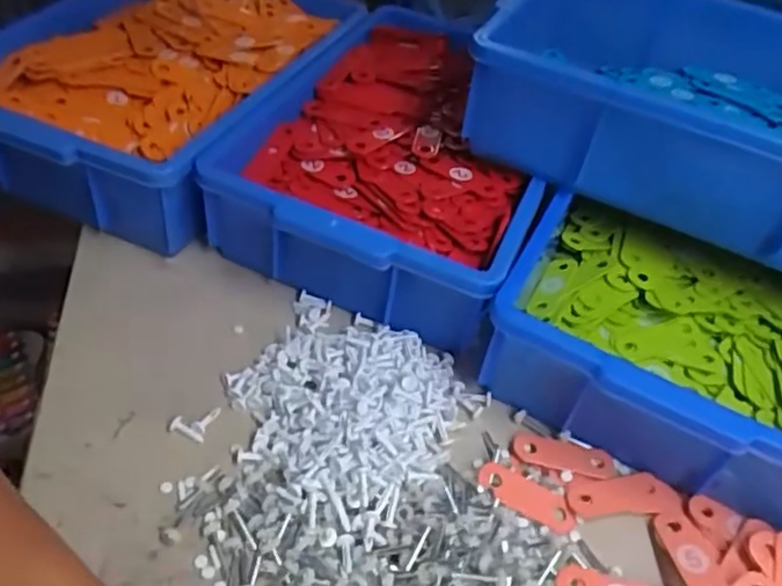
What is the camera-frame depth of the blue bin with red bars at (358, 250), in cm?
60.1
